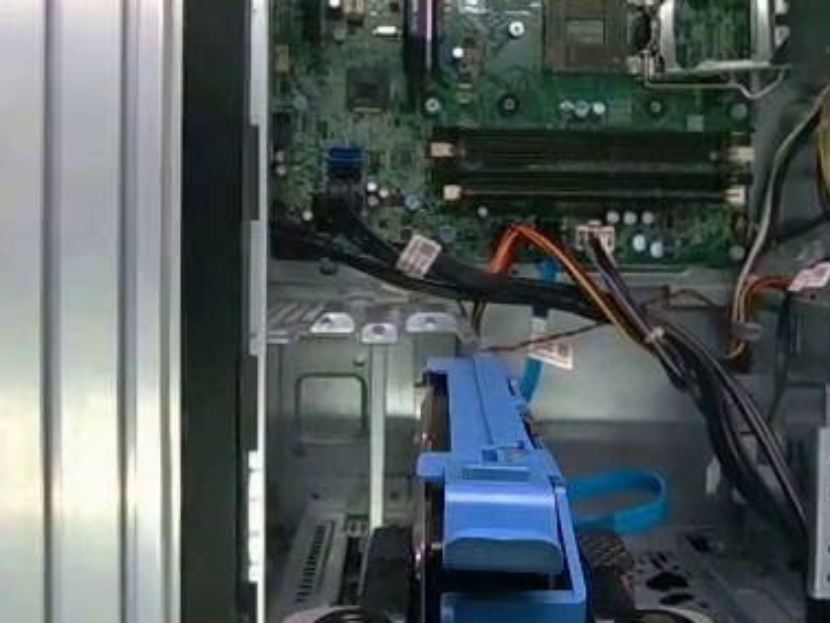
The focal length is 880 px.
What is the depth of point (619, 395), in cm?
47.0
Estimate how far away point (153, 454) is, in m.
0.459
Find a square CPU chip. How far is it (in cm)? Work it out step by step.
Location: (586, 20)
Endpoints: (544, 30), (626, 30)
Apparent span = 626 - 544 = 82 px
Real span: about 4.2 cm
Depth = focal length * real span / apparent span = 880 * 4.2 / 82 = 45.1 cm
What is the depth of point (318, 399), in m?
0.458
